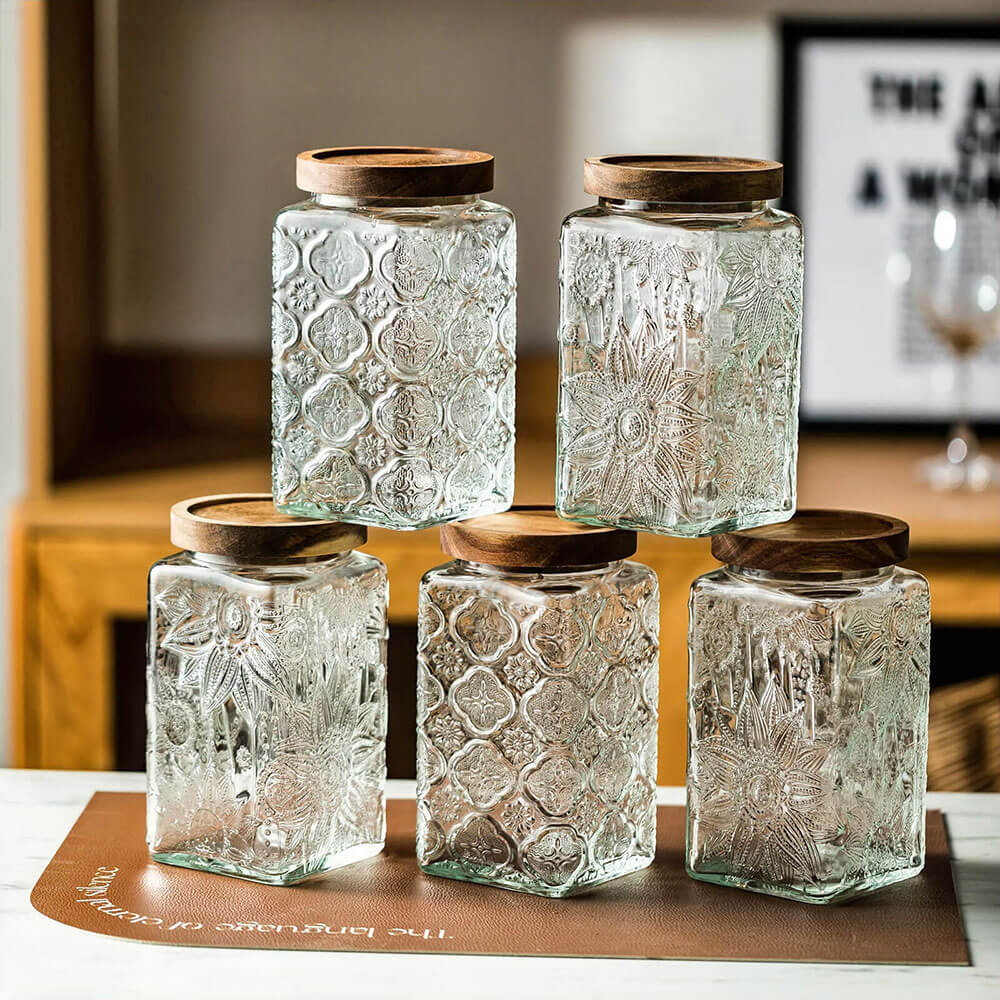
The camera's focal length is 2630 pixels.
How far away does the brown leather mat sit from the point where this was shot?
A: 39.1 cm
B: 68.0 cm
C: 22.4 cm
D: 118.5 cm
D
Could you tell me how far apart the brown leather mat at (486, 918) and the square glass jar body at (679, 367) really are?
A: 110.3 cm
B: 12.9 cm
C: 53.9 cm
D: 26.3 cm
D
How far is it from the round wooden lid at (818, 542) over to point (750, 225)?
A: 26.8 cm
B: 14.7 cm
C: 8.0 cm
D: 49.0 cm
B
